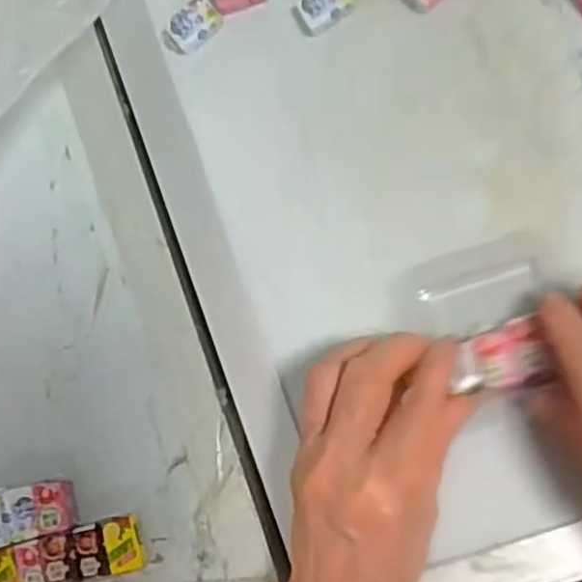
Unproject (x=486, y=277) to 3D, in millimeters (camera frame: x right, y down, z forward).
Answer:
(88, -6, 316)

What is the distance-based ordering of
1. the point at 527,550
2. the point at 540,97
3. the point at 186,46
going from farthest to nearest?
the point at 186,46 → the point at 540,97 → the point at 527,550

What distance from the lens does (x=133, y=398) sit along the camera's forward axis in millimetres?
356

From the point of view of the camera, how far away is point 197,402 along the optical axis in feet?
1.14

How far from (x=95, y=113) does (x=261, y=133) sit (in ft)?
0.30

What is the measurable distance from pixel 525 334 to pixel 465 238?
0.168ft

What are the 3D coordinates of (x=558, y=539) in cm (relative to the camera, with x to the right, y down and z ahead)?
(11.7, 10.9, 29.4)

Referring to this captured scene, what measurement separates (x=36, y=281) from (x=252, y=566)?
0.18 meters

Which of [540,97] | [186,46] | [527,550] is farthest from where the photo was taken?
[186,46]

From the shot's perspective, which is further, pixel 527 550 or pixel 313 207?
pixel 313 207

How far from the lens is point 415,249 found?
1.066 ft

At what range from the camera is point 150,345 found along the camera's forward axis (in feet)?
1.17

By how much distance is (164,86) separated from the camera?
14.62 inches

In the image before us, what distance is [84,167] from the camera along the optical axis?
38.2 cm

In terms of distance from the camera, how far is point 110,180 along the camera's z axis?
14.80 inches

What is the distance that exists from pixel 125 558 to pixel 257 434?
0.09m

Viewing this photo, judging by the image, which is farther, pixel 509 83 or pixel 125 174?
pixel 125 174

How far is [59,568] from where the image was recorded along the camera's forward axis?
34.4cm

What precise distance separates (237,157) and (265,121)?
0.02 metres

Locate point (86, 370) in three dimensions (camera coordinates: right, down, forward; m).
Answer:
(-0.103, 0.041, 0.365)

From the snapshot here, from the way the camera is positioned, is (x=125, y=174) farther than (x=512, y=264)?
Yes

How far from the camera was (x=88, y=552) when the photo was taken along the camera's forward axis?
34.4 centimetres

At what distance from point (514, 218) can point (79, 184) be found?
219 mm
